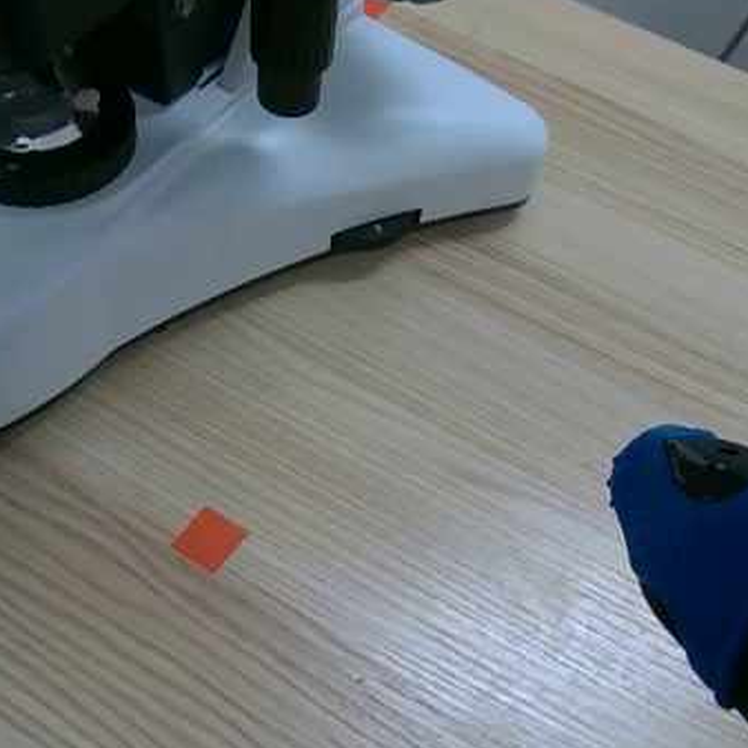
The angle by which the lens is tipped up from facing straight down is 36 degrees.
